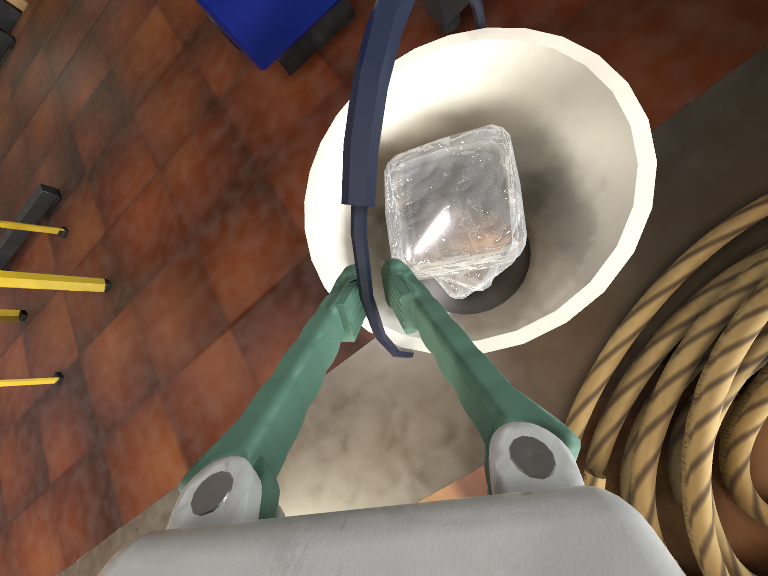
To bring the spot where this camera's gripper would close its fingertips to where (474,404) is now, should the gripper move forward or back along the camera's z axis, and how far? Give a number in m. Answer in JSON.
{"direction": "back", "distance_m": 0.089}

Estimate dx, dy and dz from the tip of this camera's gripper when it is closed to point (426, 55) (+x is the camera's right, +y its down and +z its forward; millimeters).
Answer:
(43, -209, 72)

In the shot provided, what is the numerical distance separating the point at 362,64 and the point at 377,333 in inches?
5.39

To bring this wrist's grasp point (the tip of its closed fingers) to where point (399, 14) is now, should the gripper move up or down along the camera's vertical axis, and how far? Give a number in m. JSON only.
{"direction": "up", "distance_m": 0.114}

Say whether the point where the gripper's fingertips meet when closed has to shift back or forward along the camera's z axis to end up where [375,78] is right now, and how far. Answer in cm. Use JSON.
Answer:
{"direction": "back", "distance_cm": 6.3}

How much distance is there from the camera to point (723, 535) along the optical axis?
309 millimetres

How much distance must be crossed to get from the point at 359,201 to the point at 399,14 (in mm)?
80

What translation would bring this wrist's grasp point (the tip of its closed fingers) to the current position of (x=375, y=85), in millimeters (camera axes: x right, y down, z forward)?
(1, -82, -63)

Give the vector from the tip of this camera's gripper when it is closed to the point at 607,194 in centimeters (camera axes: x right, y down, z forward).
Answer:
(18.4, -7.3, 4.3)

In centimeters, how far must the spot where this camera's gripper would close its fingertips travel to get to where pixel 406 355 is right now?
8.3

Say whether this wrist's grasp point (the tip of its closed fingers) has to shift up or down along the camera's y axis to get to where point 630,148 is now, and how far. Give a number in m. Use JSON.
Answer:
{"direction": "up", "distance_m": 0.094}

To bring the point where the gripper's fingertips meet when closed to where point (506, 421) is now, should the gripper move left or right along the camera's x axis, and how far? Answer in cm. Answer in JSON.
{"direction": "right", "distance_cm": 3.8}

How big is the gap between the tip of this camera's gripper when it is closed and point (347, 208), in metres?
0.180

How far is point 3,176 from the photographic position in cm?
118.2

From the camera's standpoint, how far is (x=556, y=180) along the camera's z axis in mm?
305

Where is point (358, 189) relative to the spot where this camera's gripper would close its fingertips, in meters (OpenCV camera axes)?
(-0.007, -0.041, -0.055)

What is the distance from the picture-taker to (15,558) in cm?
84.5

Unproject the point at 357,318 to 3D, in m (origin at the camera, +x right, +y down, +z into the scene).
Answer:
(-0.015, 0.017, 0.152)

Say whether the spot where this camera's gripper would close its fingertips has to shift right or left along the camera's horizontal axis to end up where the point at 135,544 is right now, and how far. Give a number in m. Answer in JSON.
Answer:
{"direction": "left", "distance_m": 0.042}
